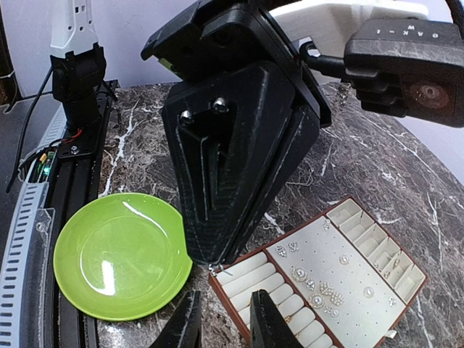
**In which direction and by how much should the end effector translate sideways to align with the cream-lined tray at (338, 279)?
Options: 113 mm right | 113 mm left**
113 mm right

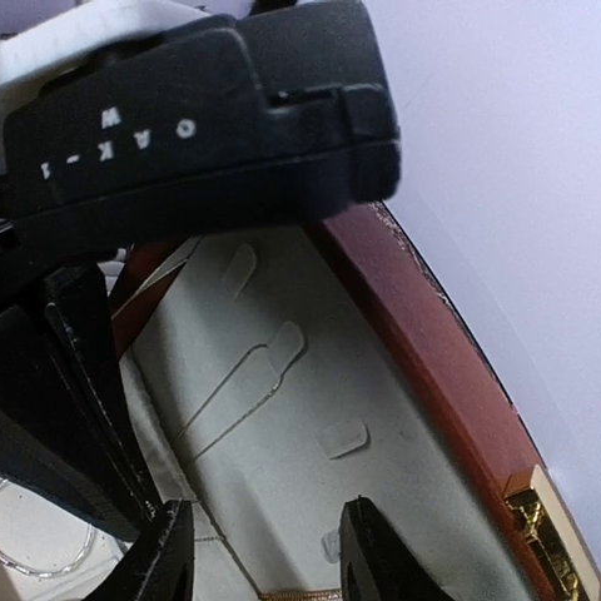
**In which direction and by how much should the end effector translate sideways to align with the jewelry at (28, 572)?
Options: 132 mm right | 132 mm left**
132 mm left

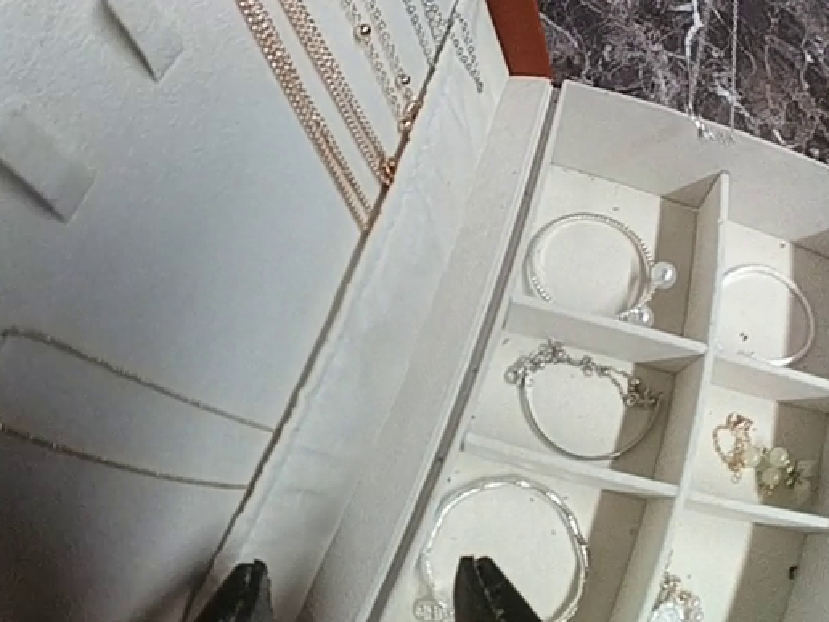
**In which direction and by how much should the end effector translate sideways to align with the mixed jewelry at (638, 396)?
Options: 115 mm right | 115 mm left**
115 mm right

